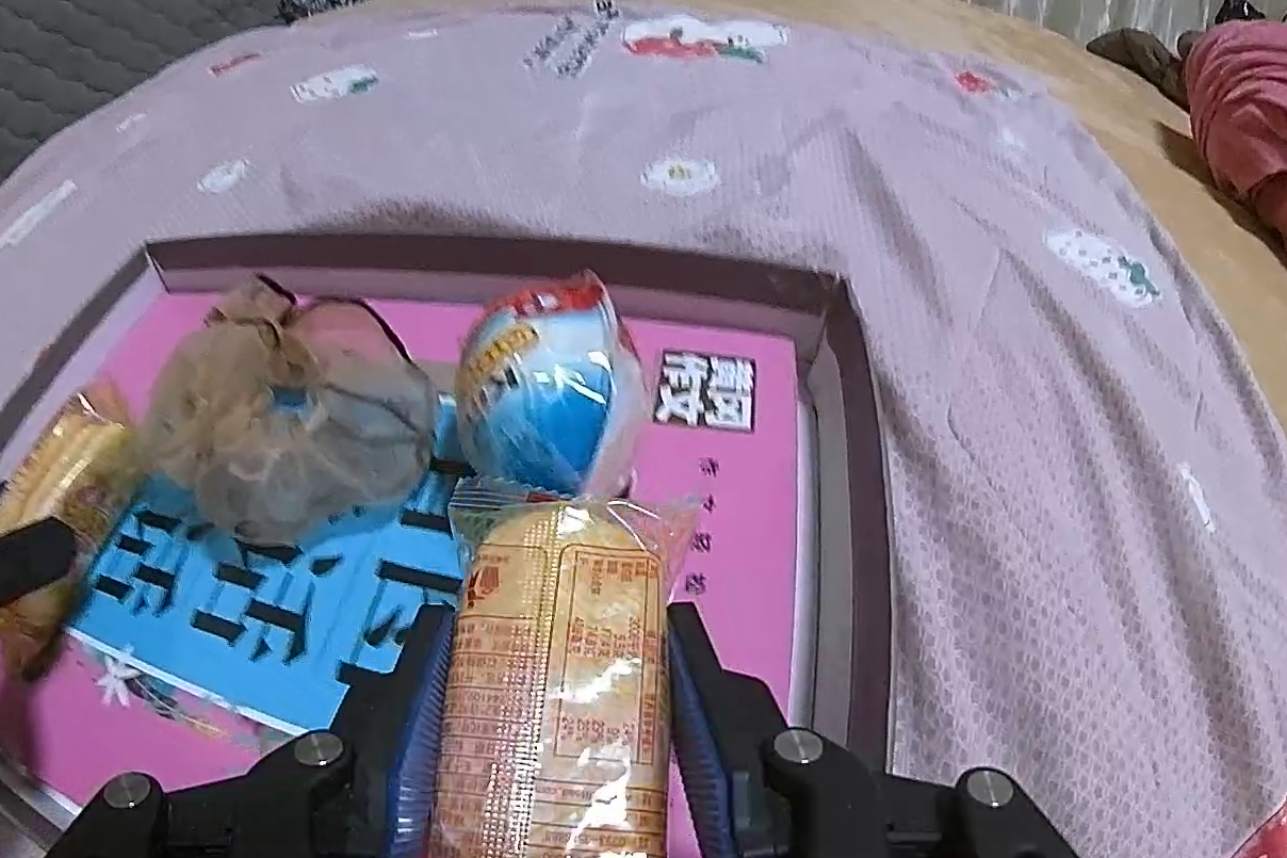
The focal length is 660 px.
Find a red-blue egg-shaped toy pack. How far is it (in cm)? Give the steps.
Location: (547, 379)
Edges: (454, 404), (642, 380)
Size in the image = √((642 − 454)² + (404 − 380)²) = 190 px
Actual size ≈ 4.7 cm
Depth = focal length × actual size ÷ size in the image = 660 × 4.7 ÷ 190 = 16.3 cm
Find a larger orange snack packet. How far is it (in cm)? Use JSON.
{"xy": [555, 732], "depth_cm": 9.6}
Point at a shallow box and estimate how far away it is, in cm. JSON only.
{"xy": [849, 391], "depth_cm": 18.4}
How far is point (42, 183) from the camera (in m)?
0.407
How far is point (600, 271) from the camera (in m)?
0.226
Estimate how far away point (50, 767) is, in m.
0.134
